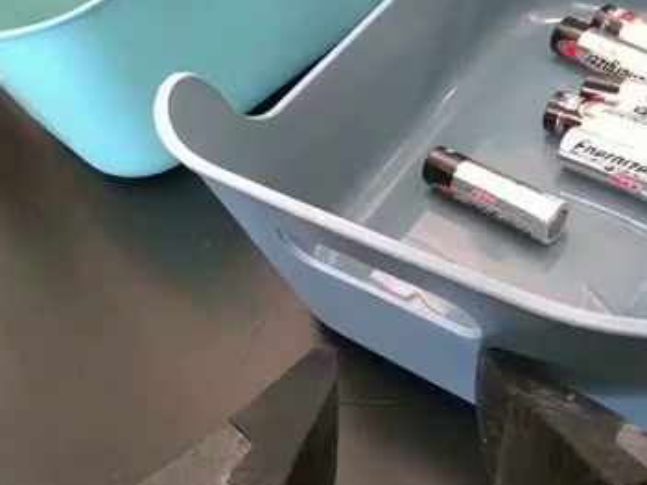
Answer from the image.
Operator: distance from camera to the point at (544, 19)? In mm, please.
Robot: I'd estimate 245 mm.
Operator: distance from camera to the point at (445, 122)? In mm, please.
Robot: I'd estimate 222 mm.
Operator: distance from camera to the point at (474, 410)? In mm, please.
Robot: I'd estimate 156 mm.
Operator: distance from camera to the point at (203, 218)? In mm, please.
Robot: I'd estimate 228 mm.
